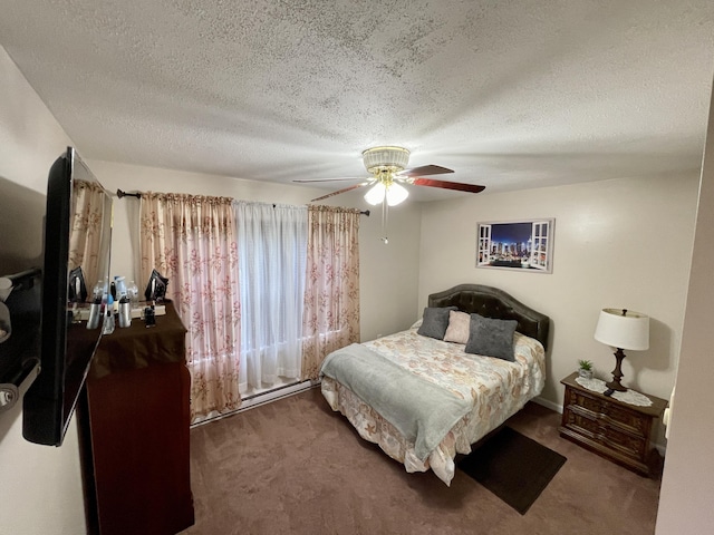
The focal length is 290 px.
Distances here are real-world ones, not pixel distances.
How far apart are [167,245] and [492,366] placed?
3097mm

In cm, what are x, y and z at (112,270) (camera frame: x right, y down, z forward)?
(-202, 2, 236)

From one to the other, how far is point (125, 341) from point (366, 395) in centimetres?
171

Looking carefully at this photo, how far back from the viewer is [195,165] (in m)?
2.31

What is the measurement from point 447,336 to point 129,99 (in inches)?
130

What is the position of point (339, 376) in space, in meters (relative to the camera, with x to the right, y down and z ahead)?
(-0.16, 1.02, 2.70)

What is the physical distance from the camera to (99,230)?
1258 mm

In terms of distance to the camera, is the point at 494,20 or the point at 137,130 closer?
the point at 494,20

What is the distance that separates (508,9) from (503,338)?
281 cm

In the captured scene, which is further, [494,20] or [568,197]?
[568,197]

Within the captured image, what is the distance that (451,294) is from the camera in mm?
3826

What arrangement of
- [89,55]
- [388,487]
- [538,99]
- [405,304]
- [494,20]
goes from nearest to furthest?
[494,20] → [89,55] → [538,99] → [388,487] → [405,304]

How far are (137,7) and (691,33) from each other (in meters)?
1.51

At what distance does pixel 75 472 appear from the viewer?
145cm

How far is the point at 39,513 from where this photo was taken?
962mm

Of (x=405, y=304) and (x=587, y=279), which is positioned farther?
(x=405, y=304)

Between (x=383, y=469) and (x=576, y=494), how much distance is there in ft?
4.49

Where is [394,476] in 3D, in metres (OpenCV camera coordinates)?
(0.28, 1.58, 2.17)

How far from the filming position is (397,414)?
215 centimetres

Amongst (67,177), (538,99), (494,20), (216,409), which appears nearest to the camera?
(67,177)

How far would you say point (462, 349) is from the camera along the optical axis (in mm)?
3100

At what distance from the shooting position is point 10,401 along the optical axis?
27.1 inches

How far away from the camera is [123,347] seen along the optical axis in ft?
4.79
